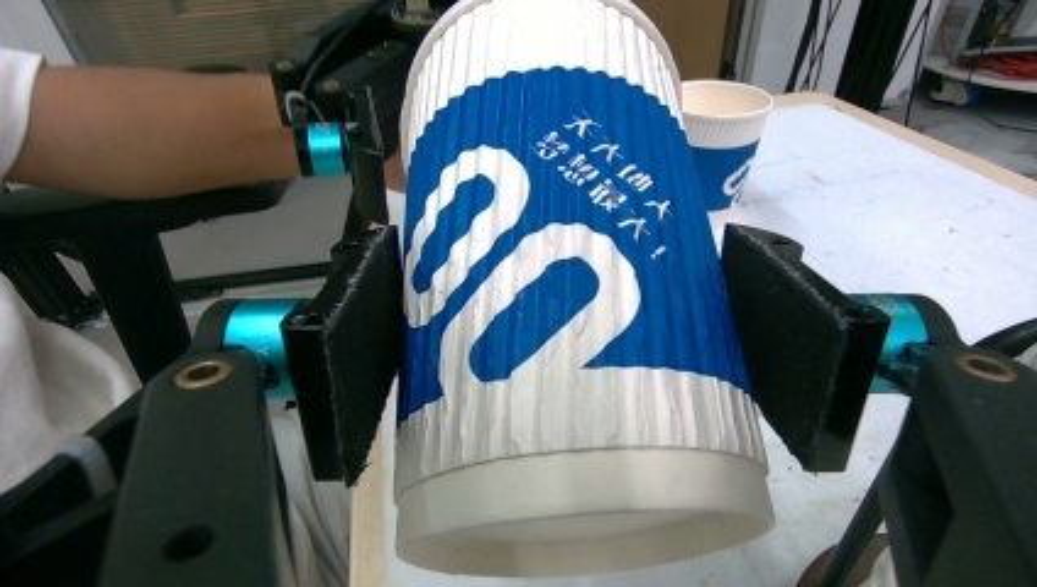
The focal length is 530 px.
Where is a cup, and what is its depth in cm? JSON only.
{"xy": [727, 133], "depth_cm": 35.3}
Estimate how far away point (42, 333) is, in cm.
32.1
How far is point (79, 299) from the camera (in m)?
1.404
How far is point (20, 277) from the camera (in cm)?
135.1
